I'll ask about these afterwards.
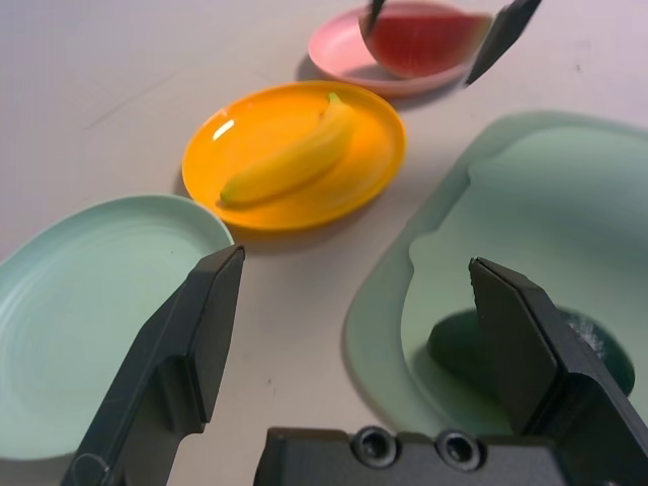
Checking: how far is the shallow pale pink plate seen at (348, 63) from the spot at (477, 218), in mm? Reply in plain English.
The distance of the shallow pale pink plate seen at (348, 63) from the spot at (477, 218) is about 263mm.
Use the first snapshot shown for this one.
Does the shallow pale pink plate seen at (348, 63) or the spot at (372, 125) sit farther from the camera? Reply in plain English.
Between the shallow pale pink plate seen at (348, 63) and the spot at (372, 125), the more distant from the lens is the shallow pale pink plate seen at (348, 63).
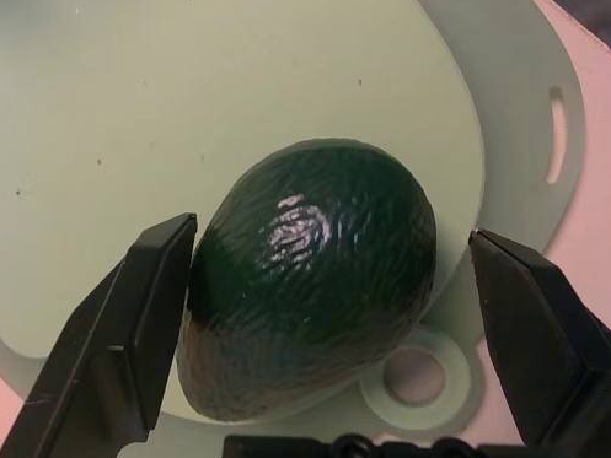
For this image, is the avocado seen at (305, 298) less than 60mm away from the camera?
No
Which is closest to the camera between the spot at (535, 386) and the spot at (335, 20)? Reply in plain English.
Out of the spot at (535, 386) and the spot at (335, 20), closest to the camera is the spot at (535, 386).
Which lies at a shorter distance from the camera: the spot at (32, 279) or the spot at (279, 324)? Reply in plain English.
Between the spot at (279, 324) and the spot at (32, 279), the nearer to the camera turns out to be the spot at (279, 324).
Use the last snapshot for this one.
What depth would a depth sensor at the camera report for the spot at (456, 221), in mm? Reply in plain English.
The spot at (456, 221) appears at a camera distance of 155mm.
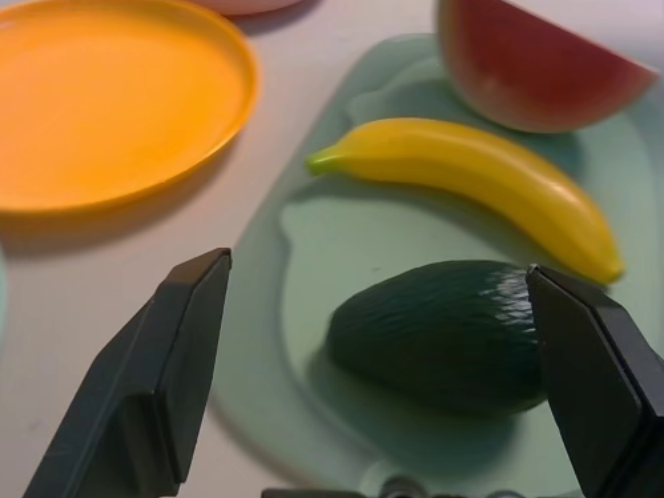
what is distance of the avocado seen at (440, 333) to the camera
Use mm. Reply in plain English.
The camera sees the avocado seen at (440, 333) at a depth of 171mm.
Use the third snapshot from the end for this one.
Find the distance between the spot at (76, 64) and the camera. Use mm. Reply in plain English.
The distance from the camera to the spot at (76, 64) comes out to 546mm.
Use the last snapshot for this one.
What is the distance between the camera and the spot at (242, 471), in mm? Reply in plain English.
The spot at (242, 471) lies at roughly 195mm from the camera.
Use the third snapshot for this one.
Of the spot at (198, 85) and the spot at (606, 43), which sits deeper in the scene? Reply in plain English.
Between the spot at (198, 85) and the spot at (606, 43), the object deeper in the scene is the spot at (606, 43).
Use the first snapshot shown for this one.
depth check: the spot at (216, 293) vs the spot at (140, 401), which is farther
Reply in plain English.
Of the spot at (216, 293) and the spot at (140, 401), the one with the larger depth is the spot at (216, 293).
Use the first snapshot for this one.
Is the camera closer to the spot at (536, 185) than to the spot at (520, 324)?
No
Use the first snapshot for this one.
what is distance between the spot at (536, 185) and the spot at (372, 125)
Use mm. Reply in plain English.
The distance of the spot at (536, 185) from the spot at (372, 125) is about 154mm.
